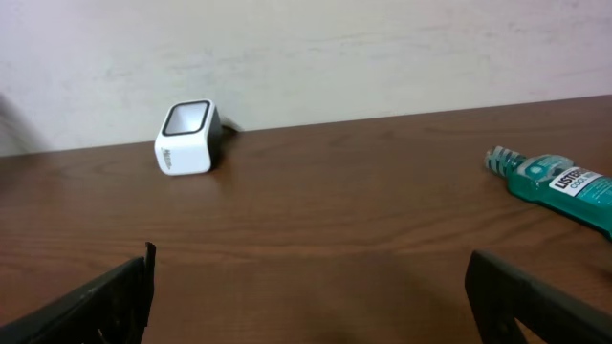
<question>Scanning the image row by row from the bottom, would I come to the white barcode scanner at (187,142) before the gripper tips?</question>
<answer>no</answer>
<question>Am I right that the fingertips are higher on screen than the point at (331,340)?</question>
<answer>yes</answer>
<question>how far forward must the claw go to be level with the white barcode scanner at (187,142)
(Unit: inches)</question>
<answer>14.8 in</answer>
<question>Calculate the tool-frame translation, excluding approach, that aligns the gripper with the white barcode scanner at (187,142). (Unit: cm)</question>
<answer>17.9 cm to the left, then 8.7 cm down</answer>
